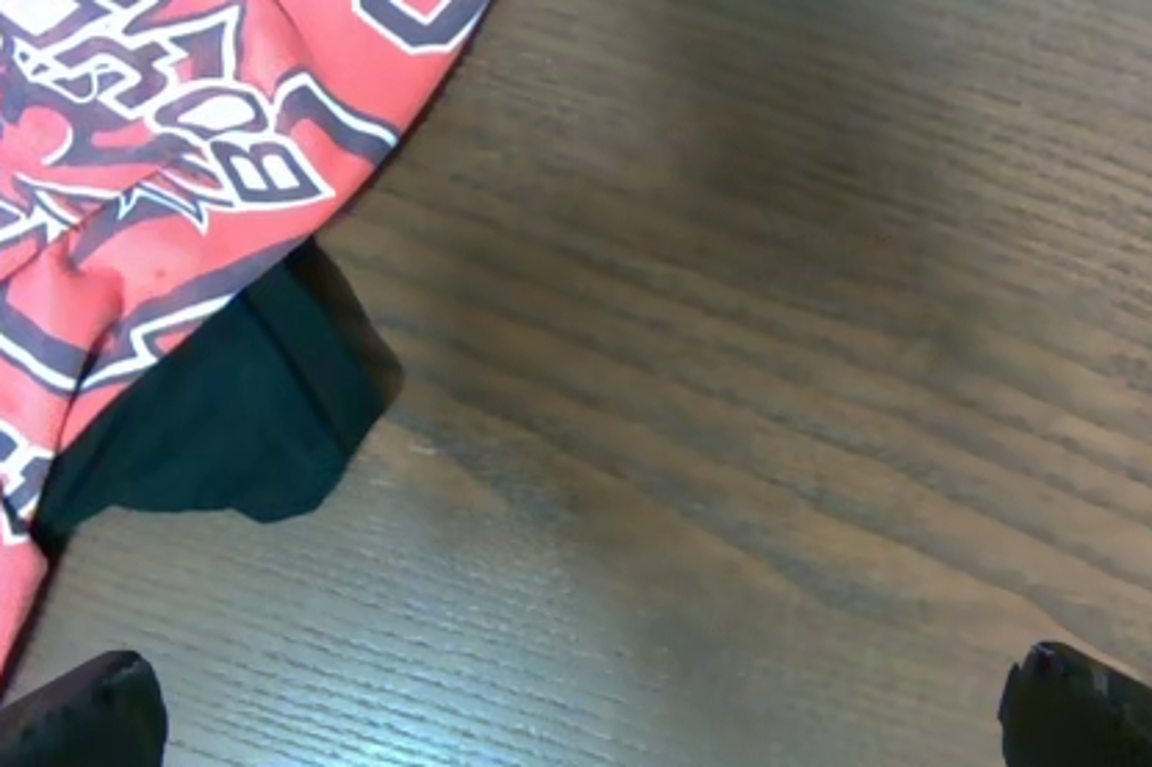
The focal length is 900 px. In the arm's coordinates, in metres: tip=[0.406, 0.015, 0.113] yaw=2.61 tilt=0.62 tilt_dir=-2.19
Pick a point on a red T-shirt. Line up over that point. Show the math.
Red T-shirt: at (59, 87)
Going straight down, the gripper lands at: (549, 601)
Error right in the image ≈ -0.114 m
Error up in the image ≈ 0.115 m
Image right, in the arm's axes = (cos(yaw), sin(yaw)) = (cos(2.61), sin(2.61)) = (-0.862, 0.507)
Image up, in the arm's axes = (-sin(yaw), cos(yaw)) = (-0.507, -0.862)
Move = error right × image right + error up × image up = -0.114 × (-0.862, 0.507) + 0.115 × (-0.507, -0.862) = (0.040, -0.157) m
Goal = tip + move = (0.406, 0.015) + (0.040, -0.157) = (0.446, -0.142) m
Distance to move = √(0.040² + (-0.157)²) = 0.162 m
Lined up already (within 0.02 m)? 0.162 ≥ 0.02, so no
